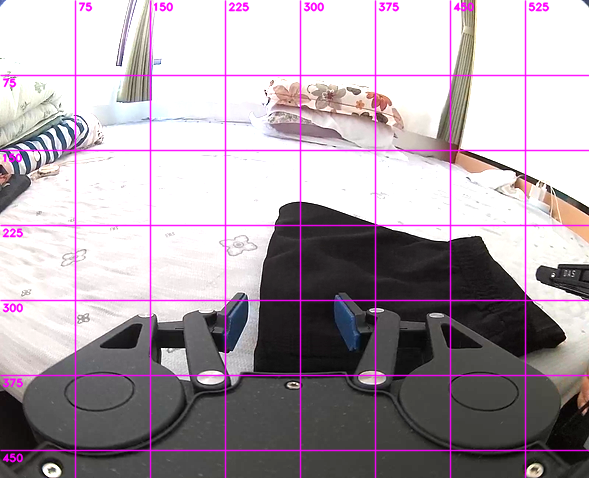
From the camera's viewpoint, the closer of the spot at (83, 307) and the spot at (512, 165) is the spot at (83, 307).
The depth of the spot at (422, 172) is 106 cm.
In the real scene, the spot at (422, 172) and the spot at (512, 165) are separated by 63 cm, point to point.
